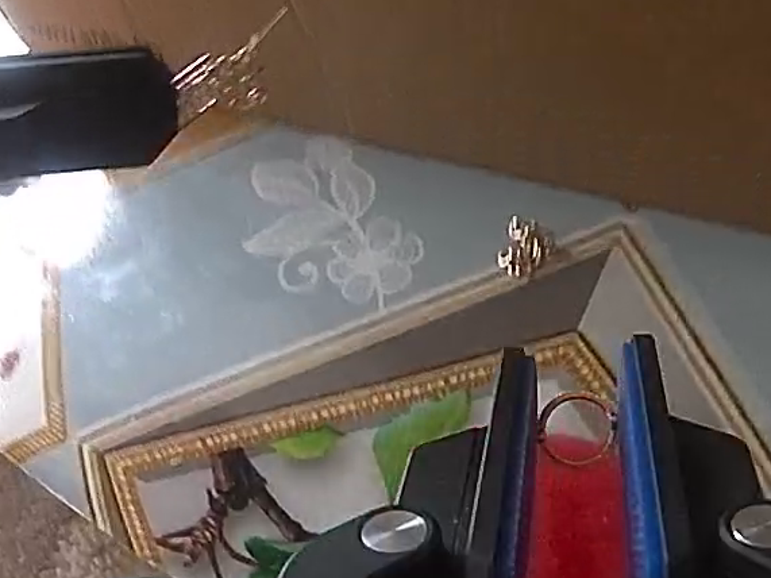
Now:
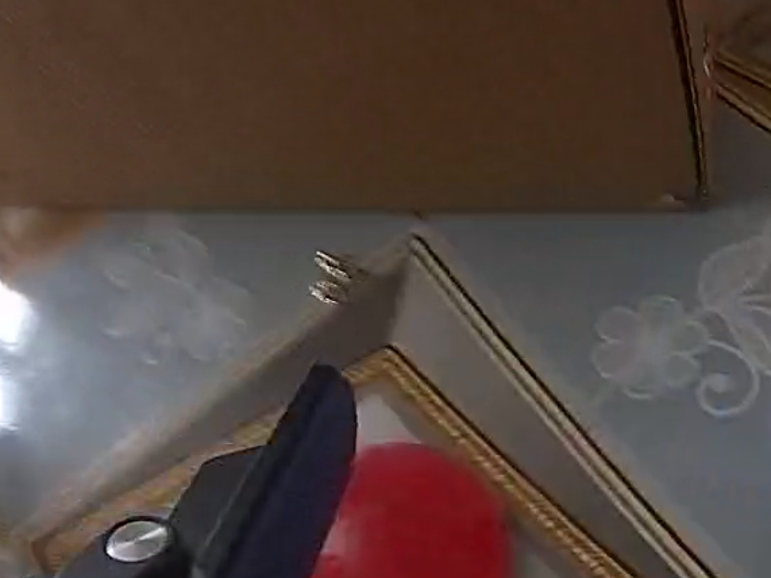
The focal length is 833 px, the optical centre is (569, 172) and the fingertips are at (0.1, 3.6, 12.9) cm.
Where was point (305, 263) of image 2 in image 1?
[494, 226]
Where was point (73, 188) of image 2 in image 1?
[244, 86]
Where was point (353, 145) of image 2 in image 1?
[591, 113]
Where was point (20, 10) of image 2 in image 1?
out of view
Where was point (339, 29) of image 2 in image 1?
out of view
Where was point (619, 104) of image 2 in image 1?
out of view
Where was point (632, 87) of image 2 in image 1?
out of view
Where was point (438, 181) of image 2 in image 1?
[661, 175]
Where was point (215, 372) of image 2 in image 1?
[364, 316]
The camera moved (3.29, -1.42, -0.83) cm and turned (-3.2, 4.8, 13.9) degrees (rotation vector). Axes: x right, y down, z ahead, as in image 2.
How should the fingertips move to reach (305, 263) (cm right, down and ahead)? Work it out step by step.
Same point in image 1: (494, 226)
Lens distortion: too large to triangulate
Depth by eye ~ 19.1 cm
Right of the camera ~ -6.3 cm
Down from the camera ~ 2.2 cm
From the fingertips = (right, down, depth) - fingertips = (-6.3, 2.2, 19.1) - (0.1, 3.6, 12.9) = (-6.4, -1.4, 6.2) cm
Between the fingers? no
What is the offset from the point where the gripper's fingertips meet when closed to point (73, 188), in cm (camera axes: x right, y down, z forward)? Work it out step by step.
Same point in image 1: (244, 86)
Lens distortion: too large to triangulate
Depth by eye ~ 20.8 cm
Right of the camera ~ -14.2 cm
Down from the camera ~ 0.5 cm
From the fingertips = (right, down, depth) - fingertips = (-14.2, 0.5, 20.8) - (0.1, 3.6, 12.9) = (-14.3, -3.1, 7.9) cm
Between the fingers? no
